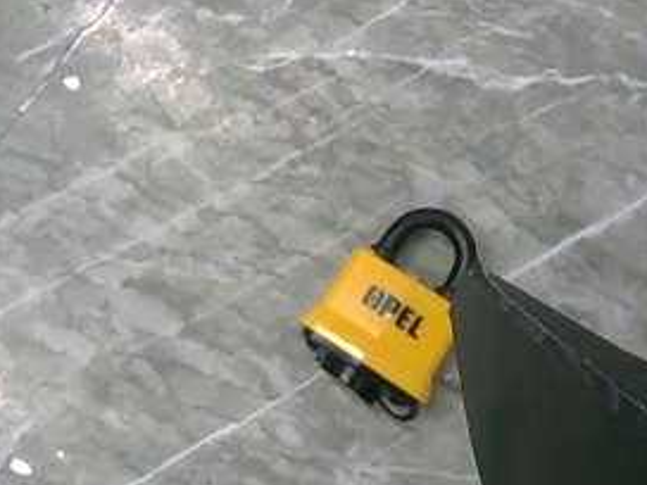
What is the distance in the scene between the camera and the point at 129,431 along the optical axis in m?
0.339

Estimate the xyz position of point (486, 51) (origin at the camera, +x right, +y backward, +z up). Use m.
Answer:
(0.059, -0.348, 0.071)

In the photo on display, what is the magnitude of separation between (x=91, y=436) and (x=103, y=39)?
147 millimetres

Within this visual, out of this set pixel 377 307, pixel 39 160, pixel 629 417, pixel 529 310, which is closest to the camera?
pixel 629 417

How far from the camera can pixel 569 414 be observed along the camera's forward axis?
10.5 cm

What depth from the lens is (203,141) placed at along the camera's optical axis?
0.343m

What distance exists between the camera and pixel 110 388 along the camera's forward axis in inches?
13.34

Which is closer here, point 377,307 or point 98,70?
point 377,307

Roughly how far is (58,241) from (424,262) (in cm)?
13.4

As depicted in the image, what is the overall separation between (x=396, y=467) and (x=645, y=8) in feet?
0.621

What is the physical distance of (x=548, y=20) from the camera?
0.349 meters

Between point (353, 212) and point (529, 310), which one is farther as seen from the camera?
point (353, 212)

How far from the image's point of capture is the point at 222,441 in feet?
1.116

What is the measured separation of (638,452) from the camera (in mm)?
89

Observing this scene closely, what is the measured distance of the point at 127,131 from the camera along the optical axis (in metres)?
0.342

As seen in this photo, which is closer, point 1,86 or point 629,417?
point 629,417

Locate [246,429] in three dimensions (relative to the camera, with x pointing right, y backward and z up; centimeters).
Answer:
(-2.9, -34.1, -6.7)

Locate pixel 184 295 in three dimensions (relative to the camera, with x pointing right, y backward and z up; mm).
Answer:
(-51, -341, -19)

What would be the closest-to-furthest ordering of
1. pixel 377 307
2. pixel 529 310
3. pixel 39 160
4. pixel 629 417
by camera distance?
1. pixel 629 417
2. pixel 529 310
3. pixel 377 307
4. pixel 39 160

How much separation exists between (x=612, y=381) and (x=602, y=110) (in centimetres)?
26.6

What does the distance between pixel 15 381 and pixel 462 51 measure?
0.670 feet

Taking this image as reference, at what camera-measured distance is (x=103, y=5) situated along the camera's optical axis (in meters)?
0.342

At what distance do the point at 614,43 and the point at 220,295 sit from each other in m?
0.171
